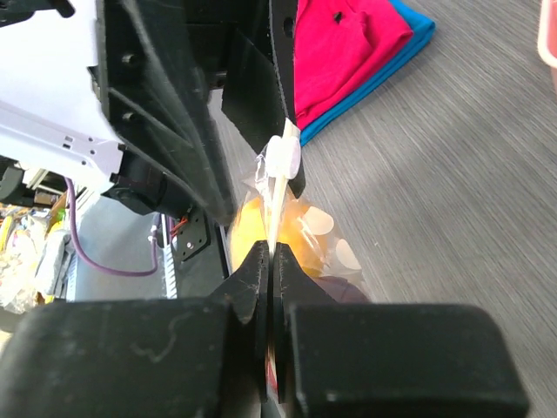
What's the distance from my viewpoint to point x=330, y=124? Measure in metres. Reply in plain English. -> The camera is separated from point x=330, y=124 by 0.439 m.
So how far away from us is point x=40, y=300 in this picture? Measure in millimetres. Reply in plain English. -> In camera coordinates, point x=40, y=300 has a depth of 1204 mm.
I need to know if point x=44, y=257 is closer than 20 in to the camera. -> No.
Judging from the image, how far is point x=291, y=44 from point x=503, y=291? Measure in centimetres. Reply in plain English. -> Straight-line distance, point x=291, y=44 to point x=503, y=291: 24.8 cm.
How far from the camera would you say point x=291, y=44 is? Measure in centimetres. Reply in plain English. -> The range from the camera to point x=291, y=44 is 16.1 cm.
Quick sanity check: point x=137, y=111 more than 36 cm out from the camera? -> No.
